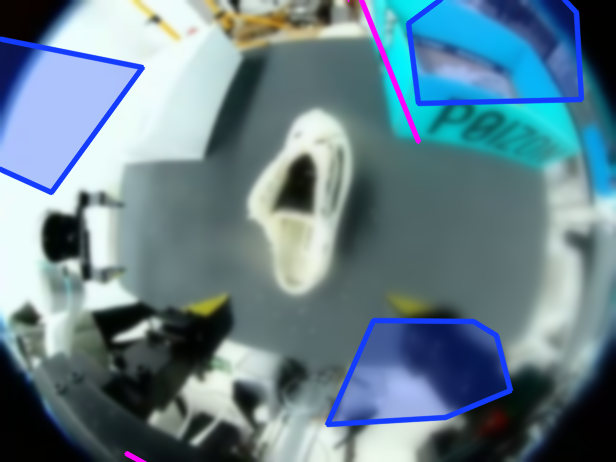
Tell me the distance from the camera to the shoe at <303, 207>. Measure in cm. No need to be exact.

24

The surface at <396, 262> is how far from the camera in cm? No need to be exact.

28

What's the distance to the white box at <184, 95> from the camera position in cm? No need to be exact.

25

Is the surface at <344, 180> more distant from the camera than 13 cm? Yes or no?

yes

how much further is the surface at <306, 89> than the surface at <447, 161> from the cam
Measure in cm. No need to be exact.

5

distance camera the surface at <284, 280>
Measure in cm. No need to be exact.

27

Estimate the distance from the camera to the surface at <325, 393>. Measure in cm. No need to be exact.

75

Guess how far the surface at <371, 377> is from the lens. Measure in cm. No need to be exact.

83

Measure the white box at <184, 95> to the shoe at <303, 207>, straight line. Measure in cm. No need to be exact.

30

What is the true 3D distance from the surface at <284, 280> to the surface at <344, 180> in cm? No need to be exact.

16

